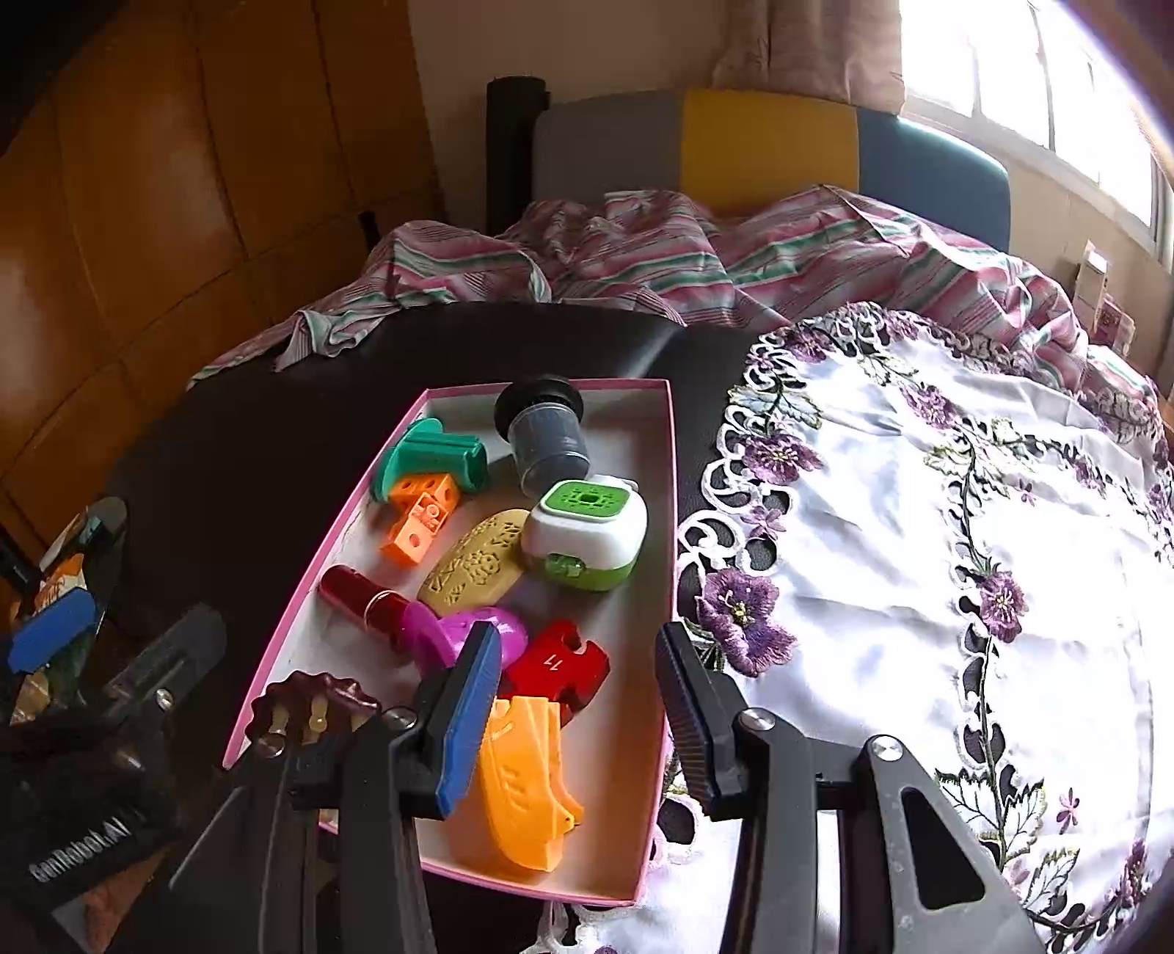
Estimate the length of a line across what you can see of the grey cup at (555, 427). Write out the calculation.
Real size ~ 4.6 cm
Edge pixels: (511, 447), (582, 416)
Size in pixels = sqrt((582 - 511)**2 + (447 - 416)**2) = 77 px
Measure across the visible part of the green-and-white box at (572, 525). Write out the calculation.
Real size ~ 5.0 cm
Edge pixels: (530, 512), (641, 548)
Size in pixels = sqrt((641 - 530)**2 + (548 - 512)**2) = 117 px
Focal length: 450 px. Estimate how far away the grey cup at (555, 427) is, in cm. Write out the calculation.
Depth = focal length * real size / size in pixels = 450 * 4.6 / 77 = 26.9 cm
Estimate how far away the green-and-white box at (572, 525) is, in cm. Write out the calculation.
Depth = focal length * real size / size in pixels = 450 * 5.0 / 117 = 19.2 cm
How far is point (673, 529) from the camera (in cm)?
20.6
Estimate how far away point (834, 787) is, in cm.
6.1
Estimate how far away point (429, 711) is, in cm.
8.1
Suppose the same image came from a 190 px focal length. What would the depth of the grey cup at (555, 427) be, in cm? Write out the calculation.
Depth = focal length * real size / size in pixels = 190 * 4.6 / 77 = 11.4 cm
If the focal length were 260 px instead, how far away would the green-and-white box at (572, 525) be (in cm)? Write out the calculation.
Depth = focal length * real size / size in pixels = 260 * 5.0 / 117 = 11.1 cm
